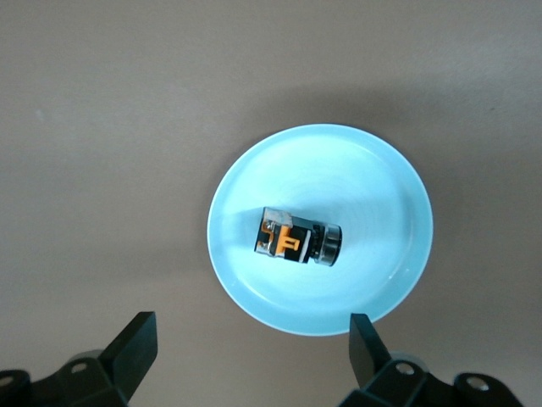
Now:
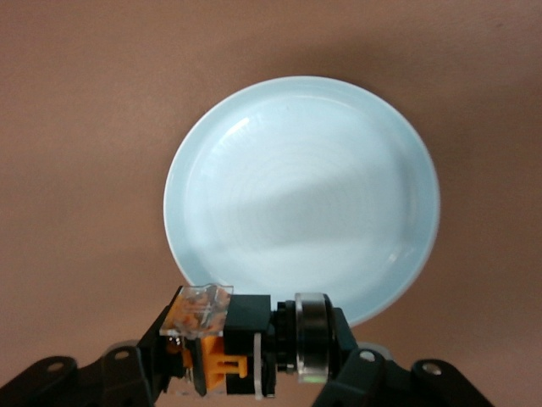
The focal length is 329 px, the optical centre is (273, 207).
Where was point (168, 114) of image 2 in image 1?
[225, 136]
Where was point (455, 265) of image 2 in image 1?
[439, 294]
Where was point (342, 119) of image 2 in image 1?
[364, 161]
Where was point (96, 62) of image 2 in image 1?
[177, 87]
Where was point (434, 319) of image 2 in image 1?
[416, 338]
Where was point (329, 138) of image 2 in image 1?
[351, 174]
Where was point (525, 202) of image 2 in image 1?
[501, 248]
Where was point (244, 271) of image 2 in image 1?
[263, 273]
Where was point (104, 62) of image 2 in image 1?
[183, 88]
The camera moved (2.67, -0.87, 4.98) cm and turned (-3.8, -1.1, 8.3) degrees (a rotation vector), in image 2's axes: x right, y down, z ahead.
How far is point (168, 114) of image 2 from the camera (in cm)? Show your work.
In image 1: (225, 136)
Lens distortion: small
With the camera's turn undone = (225, 136) rotated by (3.8, 1.1, -8.3) degrees = (219, 120)
Disparity in x = 219 − 168 = 51 px
Pixels from centre = 219 − 273 = -54 px
Depth = (focal length × move right − pixels from centre × move ahead) / disparity = (329 × 2.67 − (-54) × 4.98) / 51 = (878.43 − (-268.92)) / 51 = 1147.35 / 51 = 22.5 cm
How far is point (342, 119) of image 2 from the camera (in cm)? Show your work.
In image 1: (364, 161)
Lens distortion: small
With the camera's turn undone = (364, 161) rotated by (3.8, 1.1, -8.3) degrees = (363, 125)
Disparity in x = 363 − 342 = 21 px
Pixels from centre = 363 − 273 = 90 px
Depth = (focal length × move right − pixels from centre × move ahead) / disparity = (329 × 2.67 − 90 × 4.98) / 21 = (878.43 − 448.2) / 21 = 430.23 / 21 = 20.5 cm
